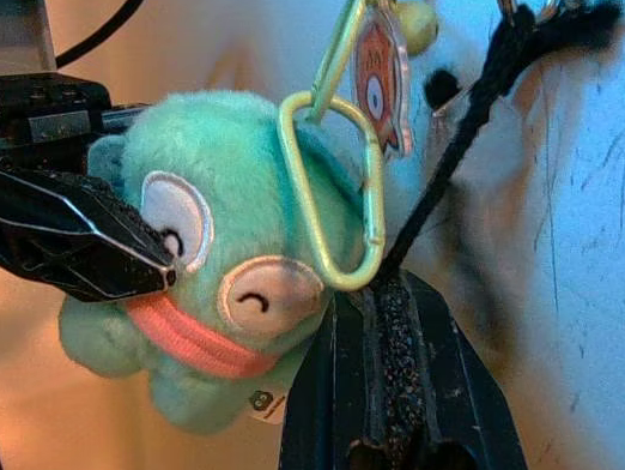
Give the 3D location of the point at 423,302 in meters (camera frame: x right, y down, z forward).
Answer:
(0.020, 0.012, 0.086)

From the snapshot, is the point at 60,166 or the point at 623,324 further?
the point at 60,166

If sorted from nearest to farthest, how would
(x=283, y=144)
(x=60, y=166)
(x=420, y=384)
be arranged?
(x=420, y=384)
(x=283, y=144)
(x=60, y=166)

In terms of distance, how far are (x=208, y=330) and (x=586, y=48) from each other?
0.317 ft

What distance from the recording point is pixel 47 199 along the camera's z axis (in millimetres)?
112

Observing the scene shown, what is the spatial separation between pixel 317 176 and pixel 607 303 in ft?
0.21

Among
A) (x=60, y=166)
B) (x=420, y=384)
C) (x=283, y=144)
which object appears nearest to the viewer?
(x=420, y=384)

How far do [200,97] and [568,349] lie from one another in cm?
9.7

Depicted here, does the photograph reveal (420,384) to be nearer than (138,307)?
Yes

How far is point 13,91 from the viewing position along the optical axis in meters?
0.14

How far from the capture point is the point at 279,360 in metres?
0.12

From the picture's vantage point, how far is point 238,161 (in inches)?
4.10

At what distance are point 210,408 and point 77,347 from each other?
0.04 meters

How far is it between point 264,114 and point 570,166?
6.4 cm

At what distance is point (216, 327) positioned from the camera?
0.11 m

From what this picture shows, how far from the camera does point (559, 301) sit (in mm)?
99

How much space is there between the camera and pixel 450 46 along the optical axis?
106mm

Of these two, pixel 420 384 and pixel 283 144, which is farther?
pixel 283 144

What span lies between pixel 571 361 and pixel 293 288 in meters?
0.06

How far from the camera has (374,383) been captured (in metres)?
0.07

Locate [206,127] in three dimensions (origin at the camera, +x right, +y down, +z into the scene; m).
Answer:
(-0.023, -0.023, 0.105)

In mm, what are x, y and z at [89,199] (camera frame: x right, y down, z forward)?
(-50, -8, 111)

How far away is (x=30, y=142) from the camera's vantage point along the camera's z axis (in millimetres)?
137
